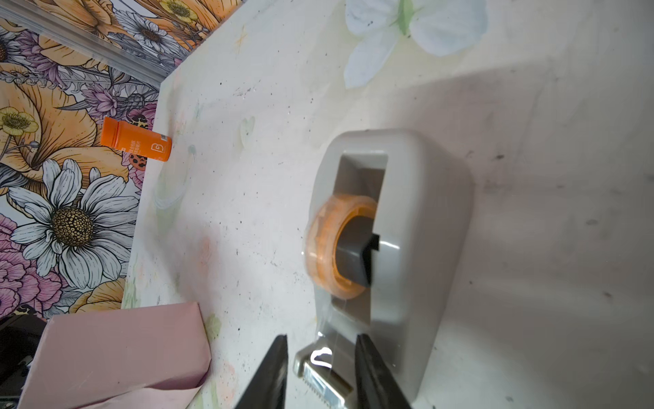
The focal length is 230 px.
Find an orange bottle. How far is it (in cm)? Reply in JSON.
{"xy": [126, 137], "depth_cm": 44.1}
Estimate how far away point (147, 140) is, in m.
0.46
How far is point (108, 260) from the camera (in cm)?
69.3
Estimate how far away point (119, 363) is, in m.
0.22
